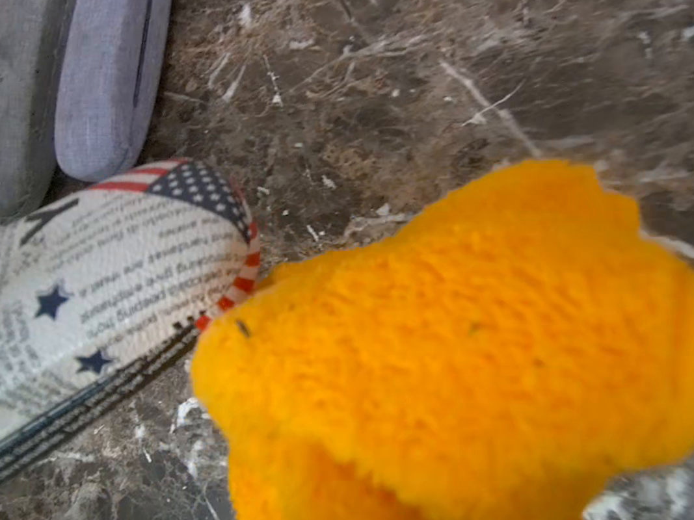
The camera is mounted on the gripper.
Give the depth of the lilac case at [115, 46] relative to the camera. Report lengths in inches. roughly 10.4in
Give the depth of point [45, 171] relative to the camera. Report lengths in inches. roughly 12.5in
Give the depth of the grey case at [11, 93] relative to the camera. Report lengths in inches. roughly 12.0in
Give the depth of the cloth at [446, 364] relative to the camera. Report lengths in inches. roughly 2.5in
